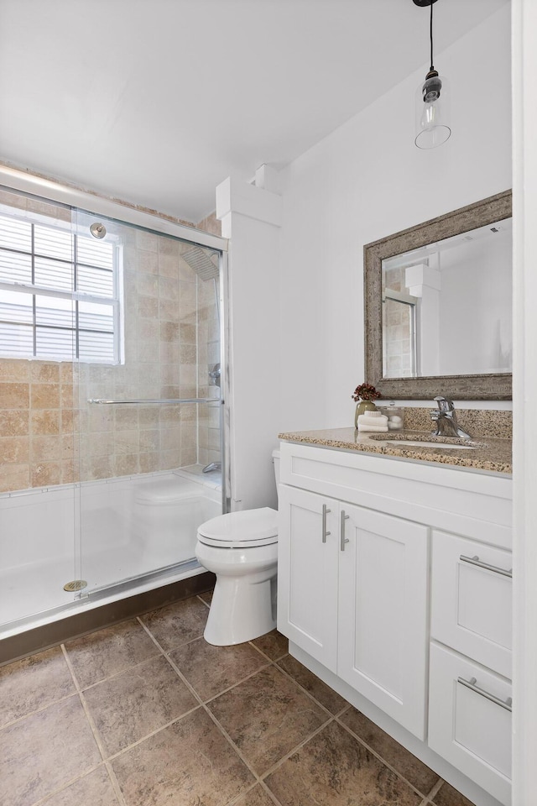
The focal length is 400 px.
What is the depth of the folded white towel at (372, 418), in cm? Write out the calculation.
Edges: (358, 416), (387, 420)
Real size: about 13.0 cm
Apparent size = sqrt((387 - 358)^2 + (420 - 416)^2) = 29 px
Depth = focal length * real size / apparent size = 400 * 13.0 / 29 = 179.3 cm
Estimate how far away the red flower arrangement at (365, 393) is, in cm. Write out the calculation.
Edges: (352, 395), (380, 395)
Real size: about 13.4 cm
Apparent size = 380 - 352 = 28 px
Depth = focal length * real size / apparent size = 400 * 13.4 / 28 = 191.4 cm
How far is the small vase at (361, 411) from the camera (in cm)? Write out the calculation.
Edges: (354, 425), (376, 407)
Real size: about 13.2 cm
Apparent size = sqrt((376 - 354)^2 + (425 - 407)^2) = 28 px
Depth = focal length * real size / apparent size = 400 * 13.2 / 28 = 188.6 cm
